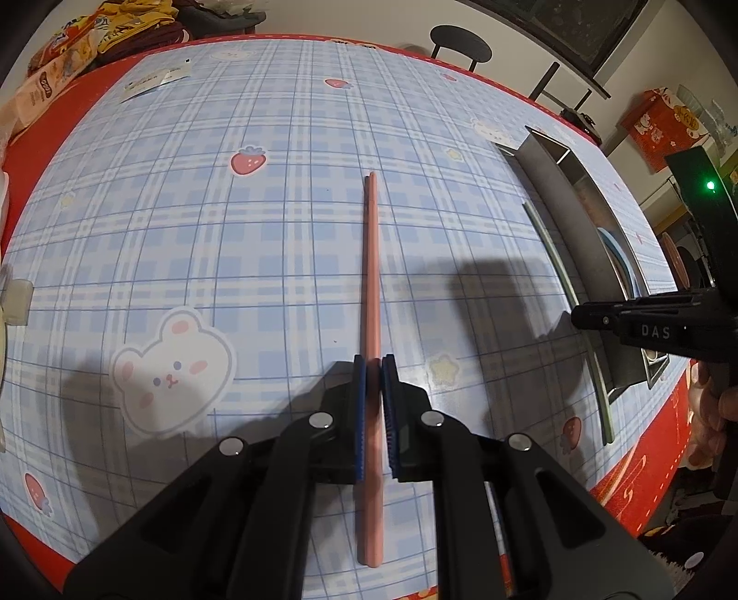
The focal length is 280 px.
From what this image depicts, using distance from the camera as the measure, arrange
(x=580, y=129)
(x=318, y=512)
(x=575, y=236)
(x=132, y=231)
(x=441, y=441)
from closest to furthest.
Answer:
(x=441, y=441) → (x=318, y=512) → (x=132, y=231) → (x=575, y=236) → (x=580, y=129)

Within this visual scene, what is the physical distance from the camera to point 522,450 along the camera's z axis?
6.1 cm

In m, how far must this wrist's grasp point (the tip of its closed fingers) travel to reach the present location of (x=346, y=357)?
0.012

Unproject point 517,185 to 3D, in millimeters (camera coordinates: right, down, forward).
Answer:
(147, -110, 240)

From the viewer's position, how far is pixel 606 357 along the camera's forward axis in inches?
7.24

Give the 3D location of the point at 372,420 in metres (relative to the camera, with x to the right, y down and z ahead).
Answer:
(0.001, 0.054, 0.116)

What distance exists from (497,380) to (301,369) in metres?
0.108

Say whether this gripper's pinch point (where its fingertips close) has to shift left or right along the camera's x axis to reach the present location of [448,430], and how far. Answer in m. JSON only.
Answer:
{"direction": "right", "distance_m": 0.022}

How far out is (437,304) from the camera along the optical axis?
15.6cm

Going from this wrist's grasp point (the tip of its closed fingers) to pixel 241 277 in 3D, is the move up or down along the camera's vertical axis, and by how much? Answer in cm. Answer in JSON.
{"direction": "up", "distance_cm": 4.4}

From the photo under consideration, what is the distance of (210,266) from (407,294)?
106 mm

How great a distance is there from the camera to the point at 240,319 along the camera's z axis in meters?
0.124

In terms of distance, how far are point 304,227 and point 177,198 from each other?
0.087m

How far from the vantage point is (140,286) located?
11.4 cm

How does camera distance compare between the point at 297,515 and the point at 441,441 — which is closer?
the point at 297,515

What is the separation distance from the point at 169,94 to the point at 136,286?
0.749 ft

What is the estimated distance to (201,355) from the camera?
11.2cm

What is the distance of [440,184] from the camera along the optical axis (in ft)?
0.662

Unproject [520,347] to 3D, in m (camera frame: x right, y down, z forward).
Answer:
(0.096, 0.032, 0.160)

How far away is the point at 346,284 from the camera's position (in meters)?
0.146

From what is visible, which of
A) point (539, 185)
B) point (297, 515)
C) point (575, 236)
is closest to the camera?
point (297, 515)

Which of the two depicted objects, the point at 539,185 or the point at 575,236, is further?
the point at 539,185

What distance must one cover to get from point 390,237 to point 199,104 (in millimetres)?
221

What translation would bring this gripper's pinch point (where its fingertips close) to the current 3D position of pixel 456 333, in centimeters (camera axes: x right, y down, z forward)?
(4.8, -1.4, 2.1)

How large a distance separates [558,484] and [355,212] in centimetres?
16.5

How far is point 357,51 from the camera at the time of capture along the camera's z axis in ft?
1.006

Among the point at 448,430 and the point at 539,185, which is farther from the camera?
the point at 539,185
